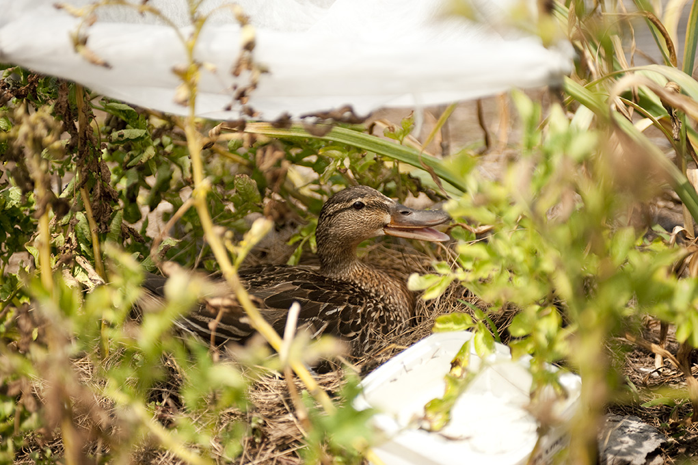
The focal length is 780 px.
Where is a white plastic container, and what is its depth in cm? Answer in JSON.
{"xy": [472, 413], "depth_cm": 63.5}
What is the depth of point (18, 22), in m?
0.52
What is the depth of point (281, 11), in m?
0.61
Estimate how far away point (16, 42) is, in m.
0.51
